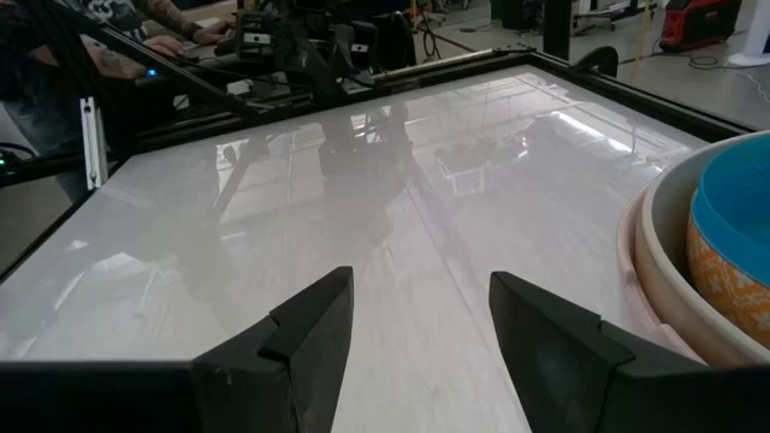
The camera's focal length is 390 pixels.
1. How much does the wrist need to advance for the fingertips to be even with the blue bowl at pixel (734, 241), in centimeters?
The approach depth from the fingertips to the blue bowl at pixel (734, 241) is about 3.1 centimeters.
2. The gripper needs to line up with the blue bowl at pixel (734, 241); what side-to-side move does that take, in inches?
With respect to the gripper tips, the lateral displacement of the blue bowl at pixel (734, 241) is 4.5 inches right.
